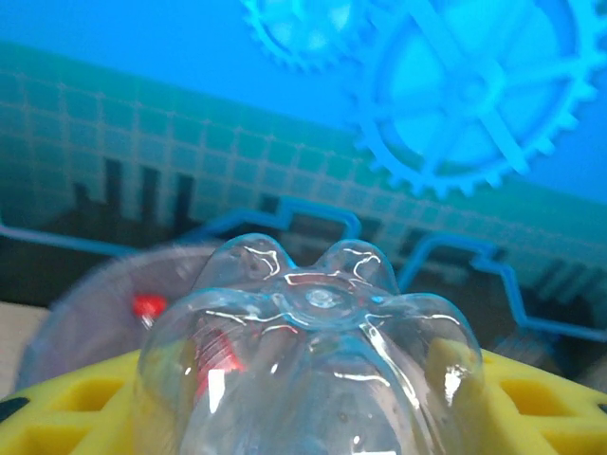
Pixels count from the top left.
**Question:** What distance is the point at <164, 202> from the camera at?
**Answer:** 48.1 centimeters.

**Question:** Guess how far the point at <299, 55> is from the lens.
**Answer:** 38.4 centimeters.

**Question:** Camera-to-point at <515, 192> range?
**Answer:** 50.3 centimeters.

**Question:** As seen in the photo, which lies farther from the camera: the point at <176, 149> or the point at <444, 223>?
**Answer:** The point at <444, 223>.

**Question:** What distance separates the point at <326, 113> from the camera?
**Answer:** 42.3 centimeters.

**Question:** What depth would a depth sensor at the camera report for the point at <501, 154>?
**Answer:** 46.7 centimeters.

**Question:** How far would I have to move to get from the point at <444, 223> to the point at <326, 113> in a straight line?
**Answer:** 24.0 centimeters.

